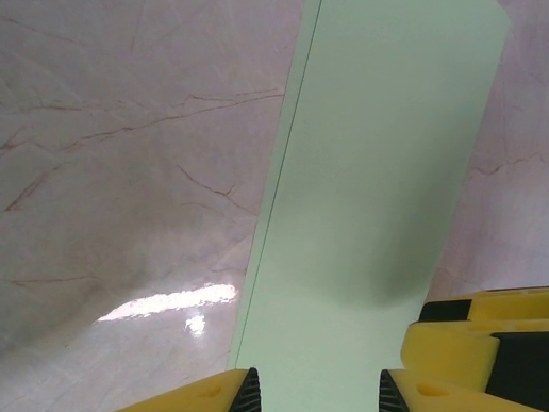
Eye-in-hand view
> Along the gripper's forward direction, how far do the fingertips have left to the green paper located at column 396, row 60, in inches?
3.4
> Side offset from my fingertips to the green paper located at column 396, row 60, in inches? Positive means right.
1.1
